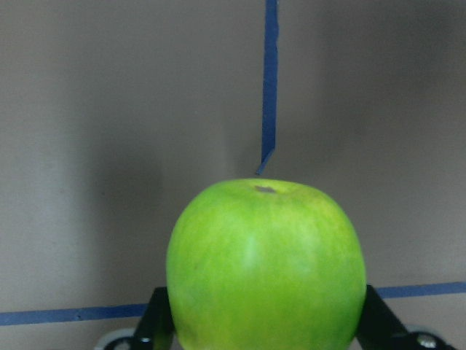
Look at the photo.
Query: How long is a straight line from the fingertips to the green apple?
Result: Around 34 mm.
